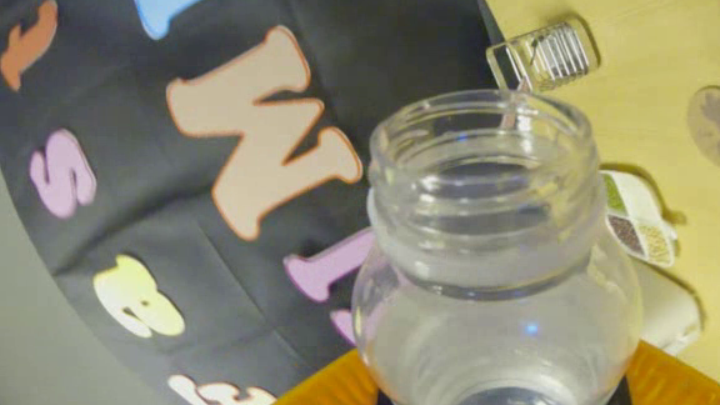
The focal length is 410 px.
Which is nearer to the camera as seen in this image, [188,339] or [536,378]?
[536,378]

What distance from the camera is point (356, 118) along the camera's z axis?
0.740 metres

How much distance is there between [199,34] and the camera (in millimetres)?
724

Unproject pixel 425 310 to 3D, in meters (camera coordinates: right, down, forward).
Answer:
(0.013, 0.026, 0.084)

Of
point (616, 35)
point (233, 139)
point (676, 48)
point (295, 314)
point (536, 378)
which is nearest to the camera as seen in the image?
point (536, 378)

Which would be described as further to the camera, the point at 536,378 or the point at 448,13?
the point at 448,13

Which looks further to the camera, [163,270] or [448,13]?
[163,270]

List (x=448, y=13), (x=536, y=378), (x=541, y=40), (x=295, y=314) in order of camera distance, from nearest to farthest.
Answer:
(x=536, y=378) < (x=541, y=40) < (x=448, y=13) < (x=295, y=314)

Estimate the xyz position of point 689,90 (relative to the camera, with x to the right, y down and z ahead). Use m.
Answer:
(0.299, -0.121, 0.277)

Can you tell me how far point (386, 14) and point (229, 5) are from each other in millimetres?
325

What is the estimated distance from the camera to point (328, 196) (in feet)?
2.564

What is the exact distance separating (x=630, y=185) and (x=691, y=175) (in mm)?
123

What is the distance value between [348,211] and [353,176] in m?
0.077

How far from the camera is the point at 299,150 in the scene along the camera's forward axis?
761 mm

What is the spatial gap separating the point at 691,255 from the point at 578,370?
0.500 m

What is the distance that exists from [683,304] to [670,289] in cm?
3.4

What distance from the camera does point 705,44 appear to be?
225 millimetres

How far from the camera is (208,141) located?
2.532ft

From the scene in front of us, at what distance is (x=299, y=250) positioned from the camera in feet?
2.676

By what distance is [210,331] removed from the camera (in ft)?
2.956

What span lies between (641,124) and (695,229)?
168mm

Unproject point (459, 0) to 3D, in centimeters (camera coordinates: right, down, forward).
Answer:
(15.9, -43.4, 66.8)

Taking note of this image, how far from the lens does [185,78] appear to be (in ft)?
2.454
